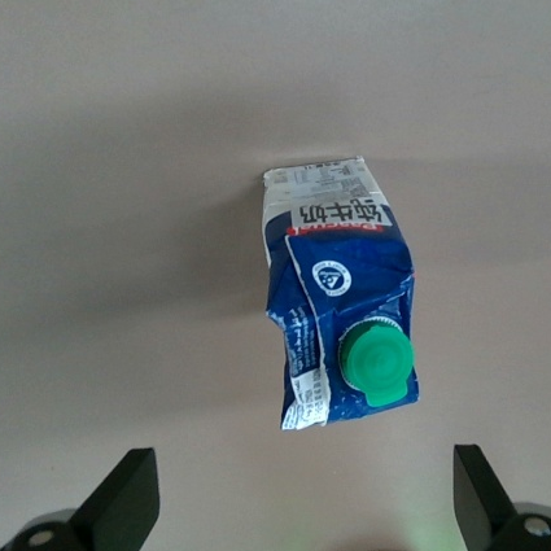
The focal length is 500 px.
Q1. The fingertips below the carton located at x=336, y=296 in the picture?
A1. Yes.

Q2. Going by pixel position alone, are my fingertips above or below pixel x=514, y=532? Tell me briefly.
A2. In the 2D image, the fingertips are above pixel x=514, y=532.

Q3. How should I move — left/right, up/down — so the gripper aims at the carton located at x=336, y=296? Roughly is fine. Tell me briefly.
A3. Shift it 1 centimetre right and 4 centimetres up.

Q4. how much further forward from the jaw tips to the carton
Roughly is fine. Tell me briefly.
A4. About 6 centimetres.

